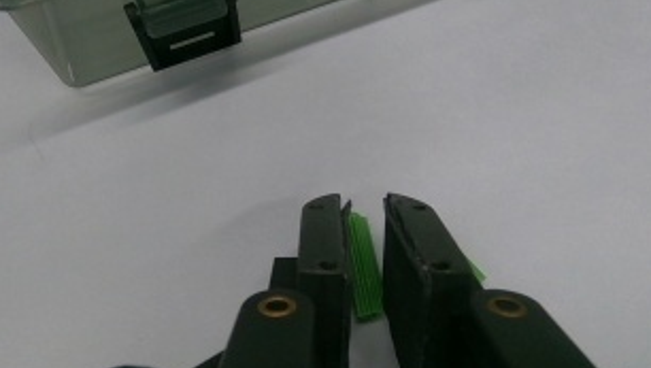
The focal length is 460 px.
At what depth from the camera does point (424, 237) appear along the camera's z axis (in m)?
0.08

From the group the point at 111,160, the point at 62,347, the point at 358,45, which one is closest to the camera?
the point at 62,347

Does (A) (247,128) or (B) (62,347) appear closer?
(B) (62,347)

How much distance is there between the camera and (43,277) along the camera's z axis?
0.11 meters

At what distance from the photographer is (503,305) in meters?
0.07

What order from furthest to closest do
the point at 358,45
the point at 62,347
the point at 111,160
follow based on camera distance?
the point at 358,45, the point at 111,160, the point at 62,347

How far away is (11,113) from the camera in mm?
128

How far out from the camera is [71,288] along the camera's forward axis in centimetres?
10.6

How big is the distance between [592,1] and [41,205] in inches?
6.97

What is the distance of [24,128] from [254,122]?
6.4 cm

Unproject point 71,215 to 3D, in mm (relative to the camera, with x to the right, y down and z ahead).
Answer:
(-65, 8, 115)

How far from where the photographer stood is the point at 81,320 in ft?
0.34

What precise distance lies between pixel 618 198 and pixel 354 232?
0.07 meters

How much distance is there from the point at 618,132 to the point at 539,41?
3.7 cm

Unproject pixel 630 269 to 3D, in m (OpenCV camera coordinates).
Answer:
(0.075, 0.021, 0.113)

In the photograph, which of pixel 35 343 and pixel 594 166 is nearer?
pixel 35 343

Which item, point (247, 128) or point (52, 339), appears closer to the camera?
point (52, 339)

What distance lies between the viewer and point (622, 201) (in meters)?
0.12

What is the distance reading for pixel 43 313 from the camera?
0.338 feet

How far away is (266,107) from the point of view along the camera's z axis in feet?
0.43

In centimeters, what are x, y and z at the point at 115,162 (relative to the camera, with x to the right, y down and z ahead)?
(-5.6, -0.6, 12.2)

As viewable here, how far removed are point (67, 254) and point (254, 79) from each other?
6.9cm
